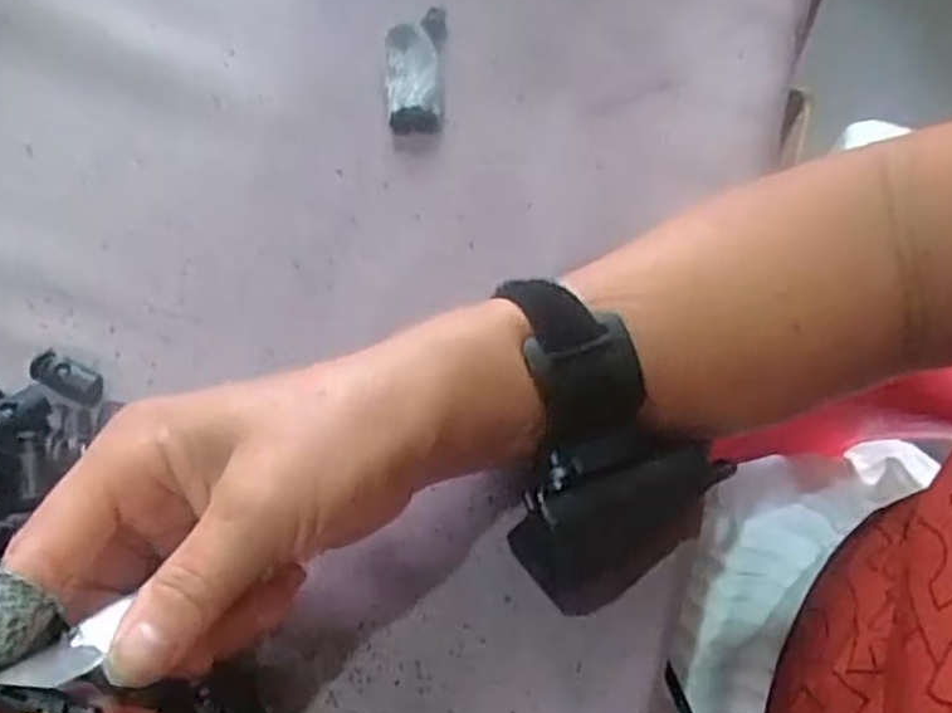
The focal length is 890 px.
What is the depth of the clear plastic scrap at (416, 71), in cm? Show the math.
Opposite edges: (430, 7), (429, 136)
Physical size ≈ 6.0 cm
Size in pixels = √((430 - 429)² + (136 - 7)²) = 129 px
Depth = focal length × physical size / size in pixels = 890 × 6.0 / 129 = 41.4 cm
